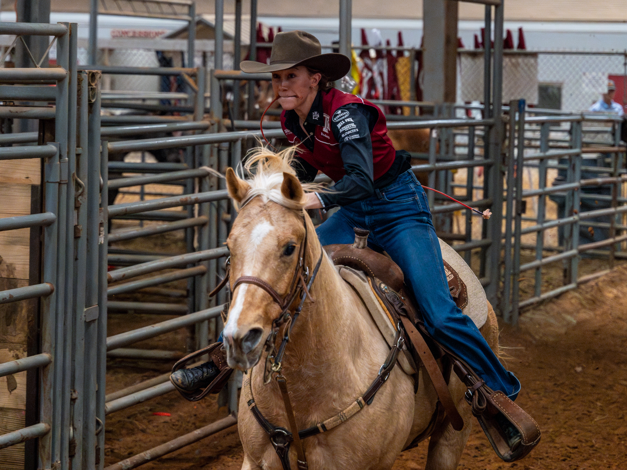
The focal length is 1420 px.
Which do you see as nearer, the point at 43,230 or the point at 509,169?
the point at 43,230

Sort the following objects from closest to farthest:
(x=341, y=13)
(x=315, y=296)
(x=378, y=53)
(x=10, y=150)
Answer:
(x=315, y=296)
(x=10, y=150)
(x=341, y=13)
(x=378, y=53)

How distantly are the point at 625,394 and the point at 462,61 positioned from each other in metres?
9.68

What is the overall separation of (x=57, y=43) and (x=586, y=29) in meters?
31.9

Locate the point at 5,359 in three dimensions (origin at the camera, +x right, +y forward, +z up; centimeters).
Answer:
(-139, 643, -56)

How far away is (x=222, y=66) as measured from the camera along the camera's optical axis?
10.3 meters

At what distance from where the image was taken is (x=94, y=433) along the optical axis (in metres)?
6.85

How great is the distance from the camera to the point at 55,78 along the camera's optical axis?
19.7ft

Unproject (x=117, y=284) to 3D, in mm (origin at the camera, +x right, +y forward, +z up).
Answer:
(-2096, 15225, -529)

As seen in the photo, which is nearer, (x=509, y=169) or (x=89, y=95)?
(x=89, y=95)

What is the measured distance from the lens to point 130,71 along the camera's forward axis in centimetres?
1312

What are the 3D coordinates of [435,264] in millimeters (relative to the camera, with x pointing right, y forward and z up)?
(509, 5946, -123)

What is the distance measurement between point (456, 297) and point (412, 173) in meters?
0.60

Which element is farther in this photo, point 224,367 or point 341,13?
point 341,13

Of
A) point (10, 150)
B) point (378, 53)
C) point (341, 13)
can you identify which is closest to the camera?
point (10, 150)

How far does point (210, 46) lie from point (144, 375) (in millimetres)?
18386

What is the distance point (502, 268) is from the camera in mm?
14589

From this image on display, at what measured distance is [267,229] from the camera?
168 inches

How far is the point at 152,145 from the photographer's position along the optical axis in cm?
756

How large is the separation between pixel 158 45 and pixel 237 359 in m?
25.2

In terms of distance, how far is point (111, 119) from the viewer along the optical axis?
41.3ft

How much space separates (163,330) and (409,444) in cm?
210

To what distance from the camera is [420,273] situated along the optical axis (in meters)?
5.87
